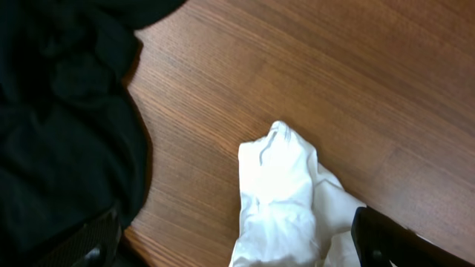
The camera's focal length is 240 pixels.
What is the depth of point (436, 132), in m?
0.249
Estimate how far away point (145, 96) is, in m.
0.237
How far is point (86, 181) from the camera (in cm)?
23.6
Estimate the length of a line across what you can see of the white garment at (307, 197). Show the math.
True size ≈ 12.8 cm
Edge pixels: (240, 192), (360, 201)
Size in pixels = √((360 - 240)² + (201 - 192)²) = 120 px
